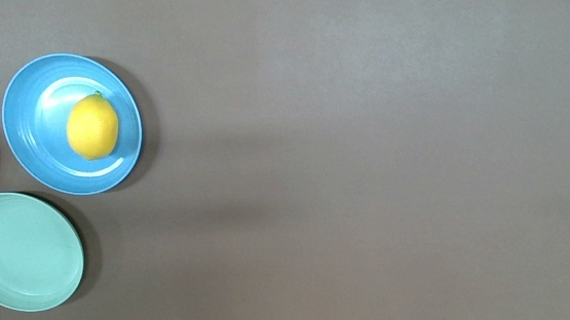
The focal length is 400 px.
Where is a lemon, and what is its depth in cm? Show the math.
Pixel: (93, 118)
Opposite edges: (92, 94), (92, 159)
Span in pixels = 159 - 94 = 65 px
Real span ≈ 8.6 cm
Depth = focal length × real span / span in pixels = 400 × 8.6 / 65 = 52.9 cm
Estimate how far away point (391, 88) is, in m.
0.56
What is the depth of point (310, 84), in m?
0.56
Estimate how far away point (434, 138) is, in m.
0.57
